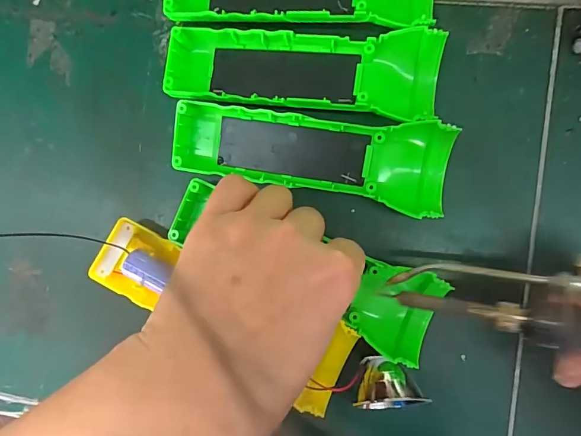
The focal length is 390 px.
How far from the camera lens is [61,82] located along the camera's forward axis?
269 mm

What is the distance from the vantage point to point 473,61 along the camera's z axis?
0.235m

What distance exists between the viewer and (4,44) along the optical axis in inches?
10.69

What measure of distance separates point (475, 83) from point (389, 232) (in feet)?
0.337

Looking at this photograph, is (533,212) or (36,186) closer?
(533,212)

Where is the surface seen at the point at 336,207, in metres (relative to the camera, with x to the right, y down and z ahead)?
(0.028, -0.007, 0.240)

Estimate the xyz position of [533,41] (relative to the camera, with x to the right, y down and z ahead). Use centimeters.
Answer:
(14.3, -10.4, 23.1)

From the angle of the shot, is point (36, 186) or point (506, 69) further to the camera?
point (36, 186)

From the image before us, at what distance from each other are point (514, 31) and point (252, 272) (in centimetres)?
21.4

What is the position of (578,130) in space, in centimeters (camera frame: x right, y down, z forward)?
(16.7, -5.1, 22.7)

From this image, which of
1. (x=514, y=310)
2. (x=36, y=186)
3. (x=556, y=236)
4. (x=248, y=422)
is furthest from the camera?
(x=36, y=186)

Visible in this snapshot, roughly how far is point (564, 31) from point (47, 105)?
332mm

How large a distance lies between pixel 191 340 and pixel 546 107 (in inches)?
9.18

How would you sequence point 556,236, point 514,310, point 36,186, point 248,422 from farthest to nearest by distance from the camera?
point 36,186 → point 556,236 → point 514,310 → point 248,422

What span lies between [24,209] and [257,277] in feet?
0.683

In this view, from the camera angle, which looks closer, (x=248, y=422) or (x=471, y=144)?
(x=248, y=422)

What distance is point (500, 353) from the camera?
0.231 m

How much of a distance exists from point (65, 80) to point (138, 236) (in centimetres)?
12.2

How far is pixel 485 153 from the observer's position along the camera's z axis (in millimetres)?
233

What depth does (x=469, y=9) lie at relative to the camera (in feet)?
0.778

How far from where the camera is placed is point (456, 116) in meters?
0.232

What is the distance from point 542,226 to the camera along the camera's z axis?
0.227m

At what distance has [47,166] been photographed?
0.267 metres
